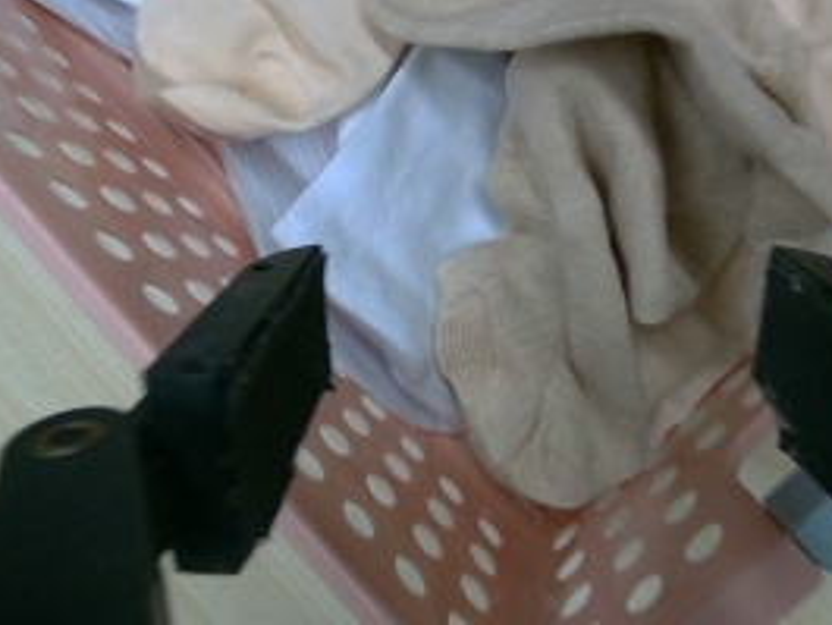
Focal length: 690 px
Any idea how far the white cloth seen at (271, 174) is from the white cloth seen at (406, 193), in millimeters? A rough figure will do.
Approximately 48 millimeters
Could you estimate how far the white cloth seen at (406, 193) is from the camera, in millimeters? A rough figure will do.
Approximately 181 millimeters
